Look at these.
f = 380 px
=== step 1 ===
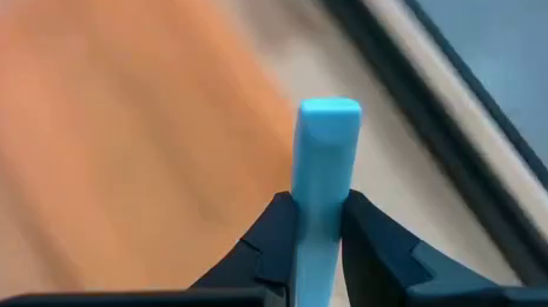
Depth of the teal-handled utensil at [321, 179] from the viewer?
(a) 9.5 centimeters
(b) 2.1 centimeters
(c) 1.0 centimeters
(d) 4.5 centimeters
(a)
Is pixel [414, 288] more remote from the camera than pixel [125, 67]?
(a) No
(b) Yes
(a)
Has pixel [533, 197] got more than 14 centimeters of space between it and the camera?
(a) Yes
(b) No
(a)
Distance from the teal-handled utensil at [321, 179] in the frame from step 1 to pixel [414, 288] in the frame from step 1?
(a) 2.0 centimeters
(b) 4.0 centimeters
(b)
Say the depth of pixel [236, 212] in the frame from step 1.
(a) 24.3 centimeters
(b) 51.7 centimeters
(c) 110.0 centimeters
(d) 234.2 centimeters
(a)
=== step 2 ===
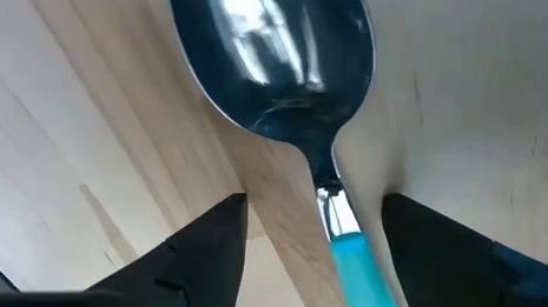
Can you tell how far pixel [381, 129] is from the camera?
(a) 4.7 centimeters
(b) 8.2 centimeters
(b)
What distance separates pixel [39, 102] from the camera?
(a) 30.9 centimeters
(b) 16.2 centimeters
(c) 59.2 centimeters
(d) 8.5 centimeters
(d)
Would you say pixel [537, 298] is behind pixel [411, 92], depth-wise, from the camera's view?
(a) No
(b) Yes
(a)
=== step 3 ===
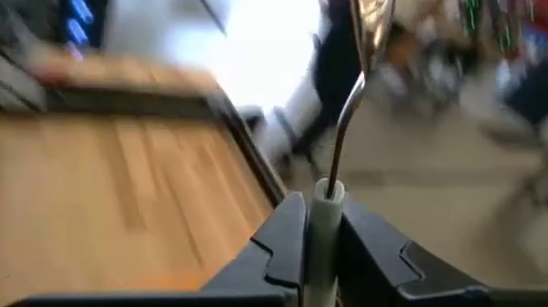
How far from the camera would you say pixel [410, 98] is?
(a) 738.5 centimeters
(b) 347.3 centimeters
(b)
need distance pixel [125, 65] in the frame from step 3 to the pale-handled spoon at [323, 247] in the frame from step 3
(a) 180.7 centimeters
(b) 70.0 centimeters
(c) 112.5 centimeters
(b)
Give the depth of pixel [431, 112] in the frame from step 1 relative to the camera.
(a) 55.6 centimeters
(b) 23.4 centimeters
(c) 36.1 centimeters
(b)
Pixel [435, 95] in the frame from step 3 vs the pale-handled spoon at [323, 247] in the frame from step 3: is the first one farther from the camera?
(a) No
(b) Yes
(b)
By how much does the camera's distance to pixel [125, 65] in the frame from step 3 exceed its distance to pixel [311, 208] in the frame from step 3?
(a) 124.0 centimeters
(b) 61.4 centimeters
(b)
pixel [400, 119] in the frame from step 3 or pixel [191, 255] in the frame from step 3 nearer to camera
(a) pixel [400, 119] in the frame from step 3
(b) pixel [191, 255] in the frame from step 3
(b)
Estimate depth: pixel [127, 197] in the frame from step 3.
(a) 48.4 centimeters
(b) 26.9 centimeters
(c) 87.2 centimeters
(a)
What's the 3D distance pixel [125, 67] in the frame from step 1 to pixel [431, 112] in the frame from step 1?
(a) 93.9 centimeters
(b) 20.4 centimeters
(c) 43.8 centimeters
(b)
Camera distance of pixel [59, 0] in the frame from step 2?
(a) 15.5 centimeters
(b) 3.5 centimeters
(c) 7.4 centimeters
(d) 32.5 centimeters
(c)
